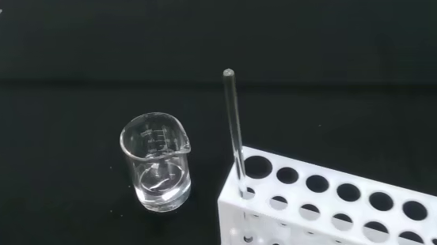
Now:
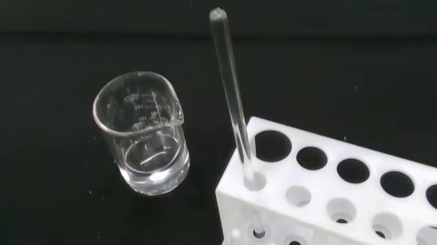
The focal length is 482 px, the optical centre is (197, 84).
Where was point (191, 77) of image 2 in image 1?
[188, 118]
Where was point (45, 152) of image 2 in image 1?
[70, 181]
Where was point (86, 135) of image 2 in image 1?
[103, 166]
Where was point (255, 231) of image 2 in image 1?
[245, 236]
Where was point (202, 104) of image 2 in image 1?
[197, 140]
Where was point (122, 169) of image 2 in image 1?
[138, 190]
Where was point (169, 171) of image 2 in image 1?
[176, 191]
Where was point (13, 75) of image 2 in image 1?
[36, 118]
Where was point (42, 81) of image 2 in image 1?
[62, 123]
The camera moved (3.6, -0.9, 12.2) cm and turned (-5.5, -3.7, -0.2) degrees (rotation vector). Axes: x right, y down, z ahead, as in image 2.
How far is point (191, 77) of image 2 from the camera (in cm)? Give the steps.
In image 1: (188, 118)
Lens distortion: small
With the camera's turn undone = (188, 118) rotated by (5.5, 3.7, 0.2) degrees = (219, 72)
Shift in x = 219 − 191 = 28 px
Pixels from centre = 219 − 197 = 22 px
Depth = (focal length × move right − pixels from centre × move ahead) ÷ shift = (482 × 3.6 − 22 × 12.2) ÷ 28 = (1735.2 − 268.4) ÷ 28 = 1466.8 ÷ 28 = 52.4 cm
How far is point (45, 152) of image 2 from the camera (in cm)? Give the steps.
In image 1: (70, 181)
Lens distortion: small
With the camera's turn undone = (70, 181) rotated by (5.5, 3.7, 0.2) degrees = (104, 132)
Shift in x = 104 − 45 = 59 px
Pixels from centre = 104 − 197 = -93 px
Depth = (focal length × move right − pixels from centre × move ahead) ÷ shift = (482 × 3.6 − (-93) × 12.2) ÷ 59 = (1735.2 − (-1134.6)) ÷ 59 = 2869.8 ÷ 59 = 48.6 cm
